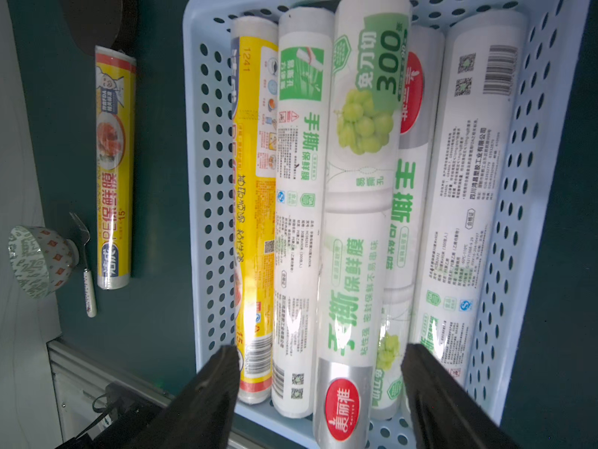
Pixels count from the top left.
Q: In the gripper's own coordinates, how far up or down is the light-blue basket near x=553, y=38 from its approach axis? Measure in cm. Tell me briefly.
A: Go 11.0 cm up.
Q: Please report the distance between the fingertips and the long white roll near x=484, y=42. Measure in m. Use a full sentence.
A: From the end effector fingertips to the long white roll near x=484, y=42 it is 0.204 m.
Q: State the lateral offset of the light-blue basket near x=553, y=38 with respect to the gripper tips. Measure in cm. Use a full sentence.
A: Relative to the jaws, the side-to-side position of the light-blue basket near x=553, y=38 is 12.6 cm right.
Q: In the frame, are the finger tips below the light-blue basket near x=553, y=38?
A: Yes.
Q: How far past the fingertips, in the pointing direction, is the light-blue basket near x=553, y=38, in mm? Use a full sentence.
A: Measured along the approach axis, the fingertips are short of the light-blue basket near x=553, y=38 by 103 mm.
